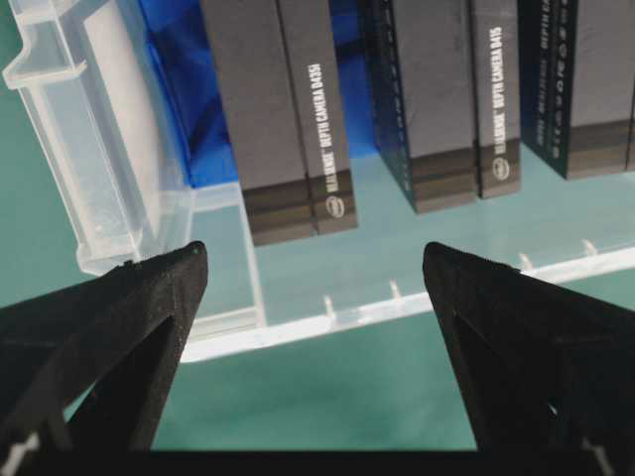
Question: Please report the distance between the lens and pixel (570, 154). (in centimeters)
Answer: 31.1

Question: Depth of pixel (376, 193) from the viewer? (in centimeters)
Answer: 35.4

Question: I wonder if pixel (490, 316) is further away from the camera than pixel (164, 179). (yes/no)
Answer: no

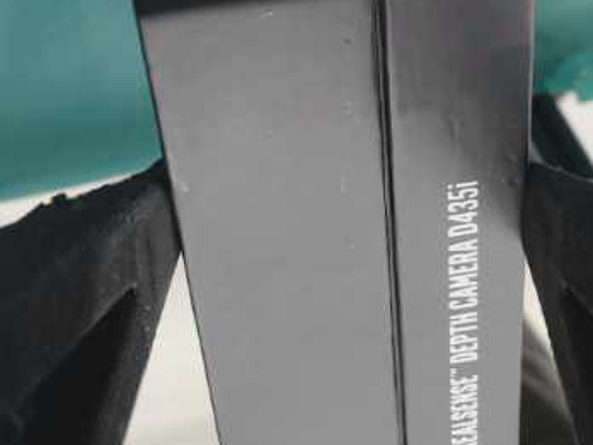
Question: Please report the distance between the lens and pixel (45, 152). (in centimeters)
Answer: 52.7

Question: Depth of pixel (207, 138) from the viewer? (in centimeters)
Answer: 14.6

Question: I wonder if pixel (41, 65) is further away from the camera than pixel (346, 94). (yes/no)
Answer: yes

